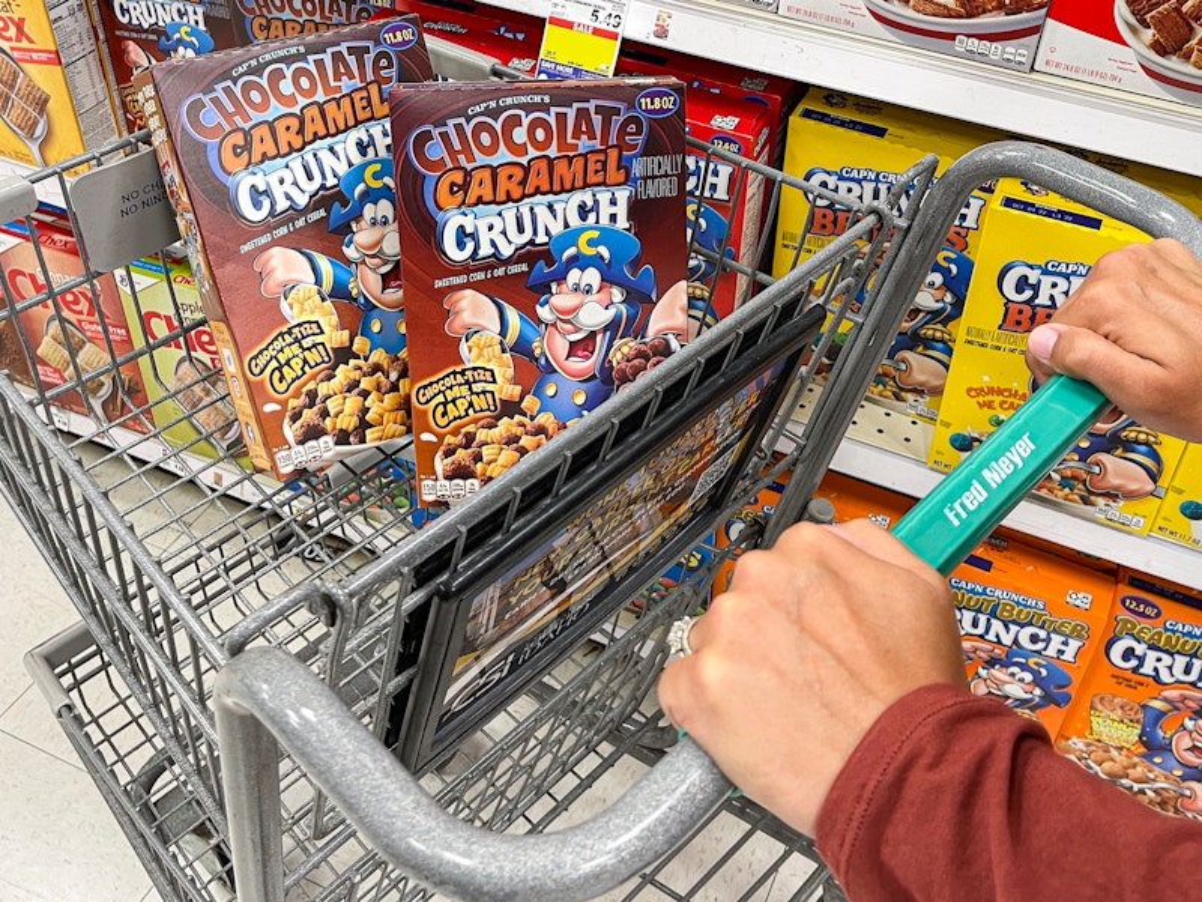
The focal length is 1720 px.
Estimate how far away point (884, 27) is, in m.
1.260
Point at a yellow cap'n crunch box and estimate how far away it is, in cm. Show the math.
Location: (1001, 373)
Edges: (1001, 184), (1091, 517)
Apparent size = sqrt((1091 - 1001)**2 + (517 - 184)**2) = 345 px
Real size ~ 27.3 cm
Distance from the camera = focal length * real size / apparent size = 1720 * 27.3 / 345 = 136.1 cm
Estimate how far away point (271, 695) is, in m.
0.814
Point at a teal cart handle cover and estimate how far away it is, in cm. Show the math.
Location: (999, 472)
Edges: (915, 553), (1091, 385)
Apparent size = sqrt((1091 - 915)**2 + (553 - 385)**2) = 243 px
Real size ~ 13.6 cm
Distance from the camera = focal length * real size / apparent size = 1720 * 13.6 / 243 = 96.3 cm
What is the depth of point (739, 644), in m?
0.830
